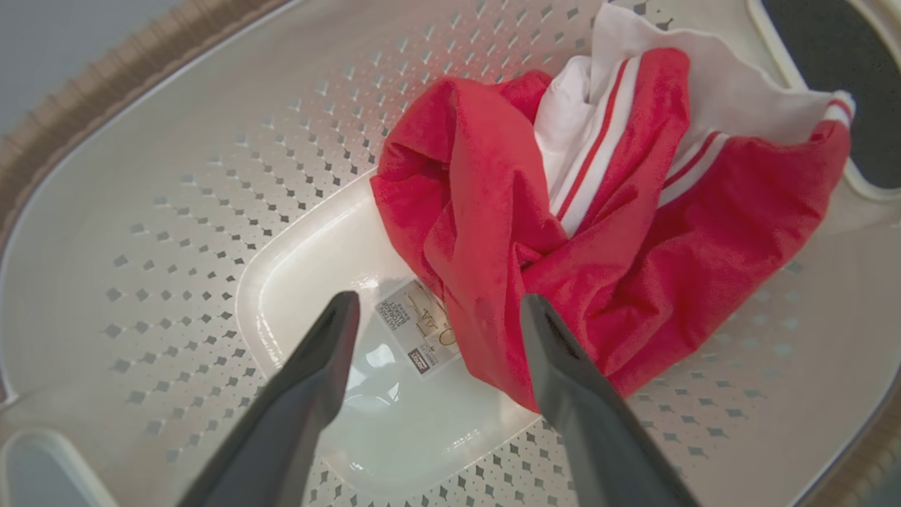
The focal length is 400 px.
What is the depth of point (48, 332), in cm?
11.5
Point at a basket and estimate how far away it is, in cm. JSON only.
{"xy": [167, 229], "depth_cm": 15.4}
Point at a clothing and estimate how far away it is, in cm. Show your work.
Location: (613, 188)
Opposite edges: (561, 71), (716, 328)
Size in the image = sqrt((716 - 561)**2 + (328 - 71)**2) = 300 px
True size ~ 15.2 cm
Depth = focal length * true size / size in the image = 400 * 15.2 / 300 = 20.3 cm
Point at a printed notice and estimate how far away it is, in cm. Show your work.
Location: (412, 311)
Opposite edges: (397, 290), (445, 363)
Size in the image = sqrt((445 - 397)**2 + (363 - 290)**2) = 87 px
True size ~ 5.8 cm
Depth = focal length * true size / size in the image = 400 * 5.8 / 87 = 26.7 cm
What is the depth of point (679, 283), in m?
0.196
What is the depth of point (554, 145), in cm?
21.2
